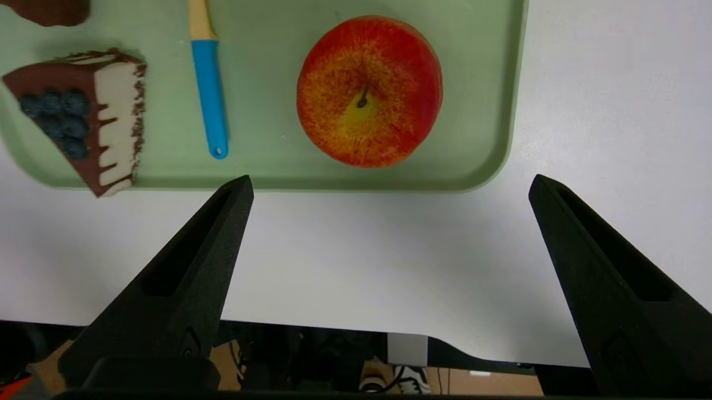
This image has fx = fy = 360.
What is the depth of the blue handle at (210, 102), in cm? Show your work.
Real span ≈ 7.7 cm
Edges: (204, 40), (217, 158)
Span in pixels = √((217 − 204)² + (158 − 40)²) = 119 px
Depth = focal length × real span ÷ span in pixels = 360 × 7.7 ÷ 119 = 23.3 cm
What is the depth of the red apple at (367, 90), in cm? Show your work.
Real span ≈ 7.0 cm
Edges: (303, 66), (437, 116)
Span in pixels = √((437 − 303)² + (116 − 66)²) = 143 px
Depth = focal length × real span ÷ span in pixels = 360 × 7.0 ÷ 143 = 17.6 cm
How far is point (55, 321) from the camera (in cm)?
38.6
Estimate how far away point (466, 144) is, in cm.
24.4
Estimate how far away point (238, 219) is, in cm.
10.6
